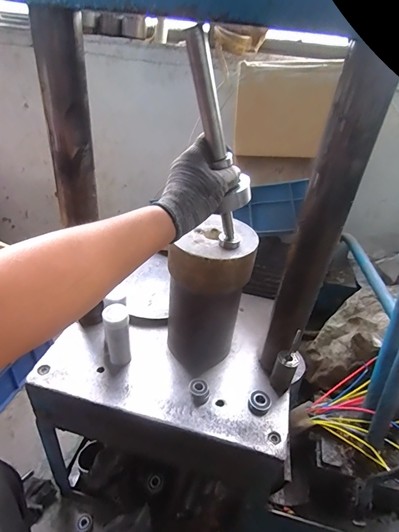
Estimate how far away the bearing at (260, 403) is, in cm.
59.0
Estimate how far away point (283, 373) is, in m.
0.593
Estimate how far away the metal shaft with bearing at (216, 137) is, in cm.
44.6
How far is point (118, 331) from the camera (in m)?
0.588
